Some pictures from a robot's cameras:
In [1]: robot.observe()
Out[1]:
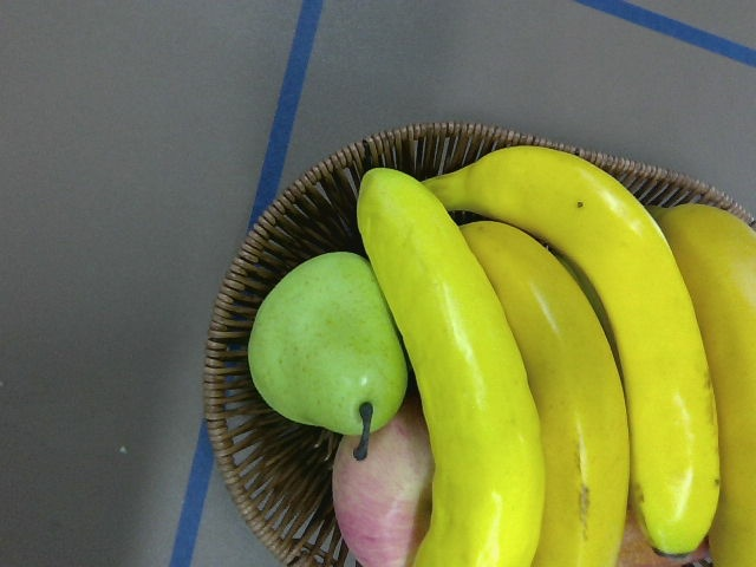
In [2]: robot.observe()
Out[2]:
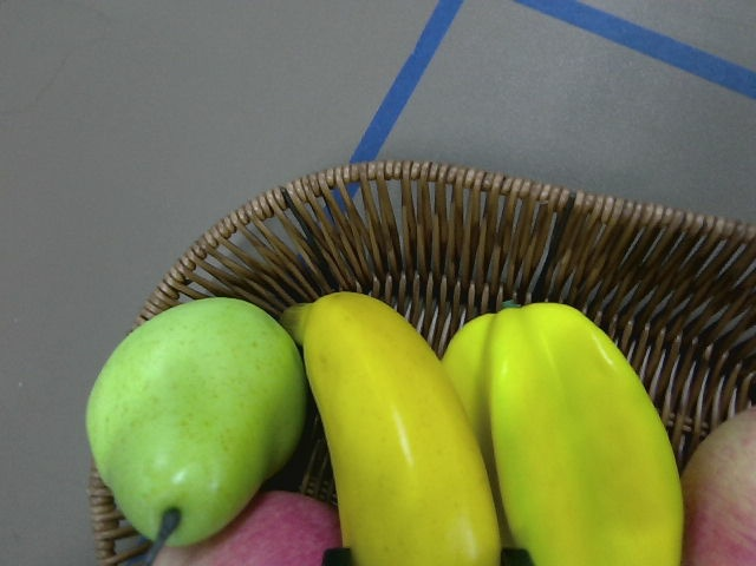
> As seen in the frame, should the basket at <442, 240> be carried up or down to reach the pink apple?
Down.
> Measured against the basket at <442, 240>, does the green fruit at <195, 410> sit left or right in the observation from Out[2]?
Left.
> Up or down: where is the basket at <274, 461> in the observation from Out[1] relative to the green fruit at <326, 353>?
Down.
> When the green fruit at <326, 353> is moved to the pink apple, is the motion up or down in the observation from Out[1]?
Down.
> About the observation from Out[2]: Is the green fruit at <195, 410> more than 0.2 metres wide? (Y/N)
N.
